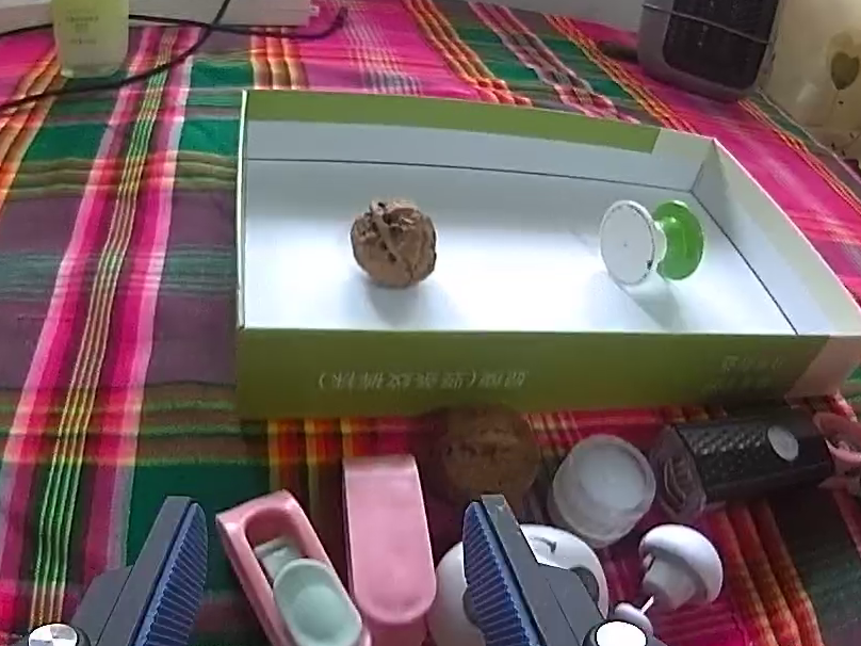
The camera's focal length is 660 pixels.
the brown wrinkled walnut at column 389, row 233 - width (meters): 0.028
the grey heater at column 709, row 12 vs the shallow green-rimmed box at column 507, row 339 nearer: shallow green-rimmed box
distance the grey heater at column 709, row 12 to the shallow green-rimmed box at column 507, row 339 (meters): 0.429
